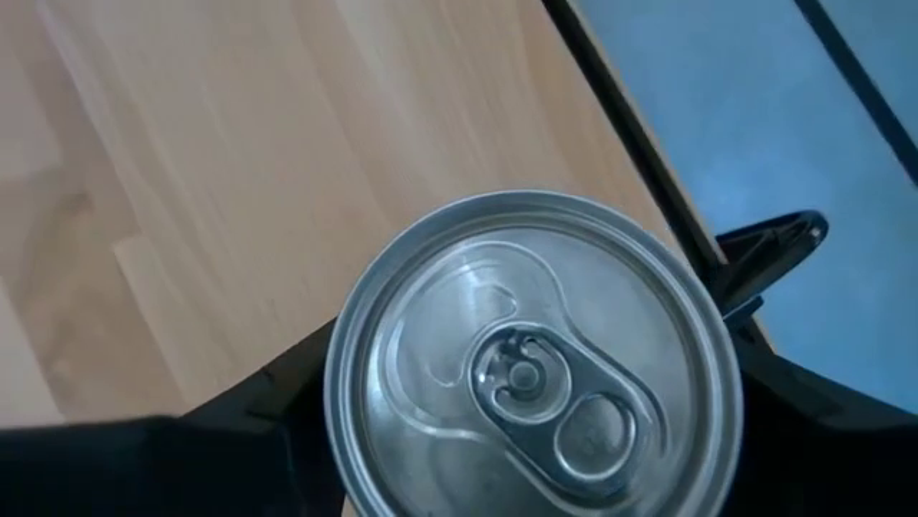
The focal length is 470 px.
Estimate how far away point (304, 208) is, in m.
0.189
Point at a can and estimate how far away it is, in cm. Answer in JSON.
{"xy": [534, 392], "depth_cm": 7.6}
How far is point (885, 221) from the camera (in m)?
1.226
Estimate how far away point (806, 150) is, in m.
1.217
